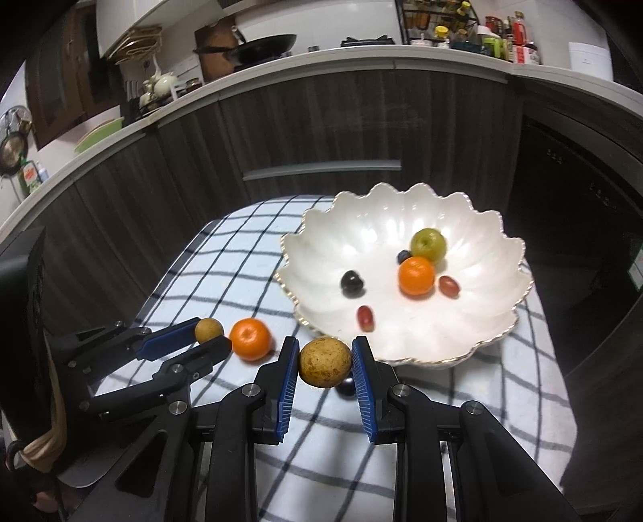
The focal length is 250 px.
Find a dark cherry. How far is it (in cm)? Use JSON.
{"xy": [351, 283], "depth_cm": 28.0}
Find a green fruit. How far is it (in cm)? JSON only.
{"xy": [427, 243], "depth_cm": 27.5}
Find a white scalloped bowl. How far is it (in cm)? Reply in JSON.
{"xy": [360, 234], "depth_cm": 35.7}
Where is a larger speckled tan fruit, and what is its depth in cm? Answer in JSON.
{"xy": [324, 359], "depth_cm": 10.7}
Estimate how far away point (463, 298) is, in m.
0.255
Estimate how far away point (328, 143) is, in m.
0.728
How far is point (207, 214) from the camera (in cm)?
104.3
